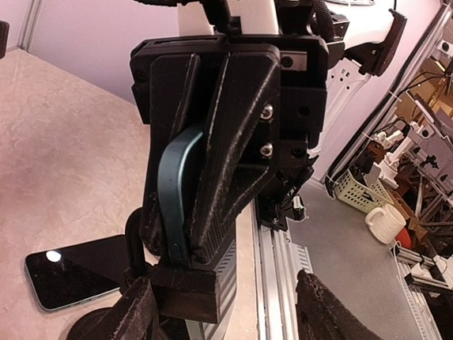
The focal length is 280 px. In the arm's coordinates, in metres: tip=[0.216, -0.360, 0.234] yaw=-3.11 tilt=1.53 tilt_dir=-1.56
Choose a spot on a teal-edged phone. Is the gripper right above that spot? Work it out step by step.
Teal-edged phone: at (174, 198)
Where the gripper would land: below the picture
Gap right in the picture: about -0.032 m
Gap up in the picture: about 0.004 m
Picture right, in the arm's axes = (cos(yaw), sin(yaw)) = (cos(-3.11), sin(-3.11)) = (-1.000, -0.032)
Picture up, in the arm's axes = (-sin(yaw), cos(yaw)) = (0.032, -1.000)
Move = gap right * picture right + gap up * picture up = -0.032 * (-1.000, -0.032) + 0.004 * (0.032, -1.000) = (0.032, -0.003) m
New position = tip + move = (0.216, -0.360) + (0.032, -0.003) = (0.248, -0.363) m
Distance to move = sqrt(0.032^2 + (-0.003)^2) = 0.032 m
Lined up (within 0.02 m)? 0.032 >= 0.02, so no
